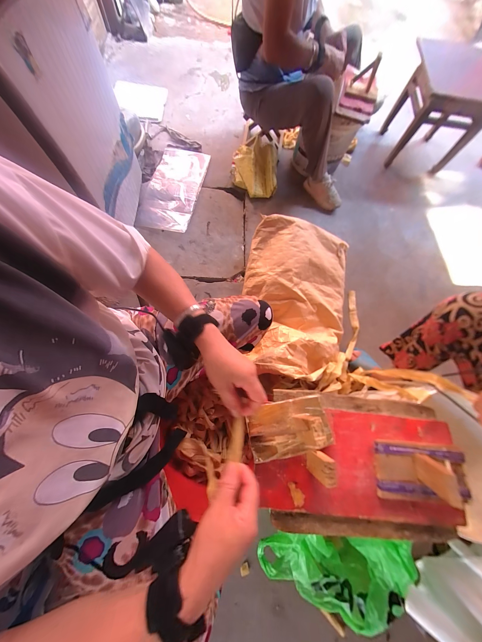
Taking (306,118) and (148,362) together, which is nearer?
(148,362)

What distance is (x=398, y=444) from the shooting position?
1.226 feet

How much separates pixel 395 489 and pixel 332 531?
13.1cm

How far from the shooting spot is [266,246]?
86.2 cm

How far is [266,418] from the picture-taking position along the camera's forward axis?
375mm

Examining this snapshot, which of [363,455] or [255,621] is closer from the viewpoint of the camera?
[363,455]

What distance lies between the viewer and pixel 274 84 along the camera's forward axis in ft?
2.662

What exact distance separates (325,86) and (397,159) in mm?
782

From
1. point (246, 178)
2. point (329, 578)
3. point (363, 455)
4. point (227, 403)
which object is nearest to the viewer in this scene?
point (227, 403)

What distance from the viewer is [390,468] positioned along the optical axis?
0.363 meters

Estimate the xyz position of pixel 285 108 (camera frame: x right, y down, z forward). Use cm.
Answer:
(17.4, -82.7, 79.4)

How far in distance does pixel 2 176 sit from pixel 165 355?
32.9cm

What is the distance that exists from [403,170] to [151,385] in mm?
1651

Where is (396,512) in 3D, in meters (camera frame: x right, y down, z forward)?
(0.273, 0.337, 0.360)

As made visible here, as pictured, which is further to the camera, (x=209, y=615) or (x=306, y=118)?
(x=306, y=118)

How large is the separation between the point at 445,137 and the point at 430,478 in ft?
5.051

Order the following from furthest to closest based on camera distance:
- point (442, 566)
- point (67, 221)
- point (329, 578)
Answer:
point (329, 578) → point (442, 566) → point (67, 221)

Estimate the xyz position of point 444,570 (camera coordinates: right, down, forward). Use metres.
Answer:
(0.456, 0.561, 0.459)

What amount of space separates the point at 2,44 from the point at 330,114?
934mm

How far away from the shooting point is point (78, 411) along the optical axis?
246 millimetres

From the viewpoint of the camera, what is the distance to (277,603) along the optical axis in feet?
2.074

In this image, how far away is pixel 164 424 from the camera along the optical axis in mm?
558

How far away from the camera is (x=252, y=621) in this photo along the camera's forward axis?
61.2cm
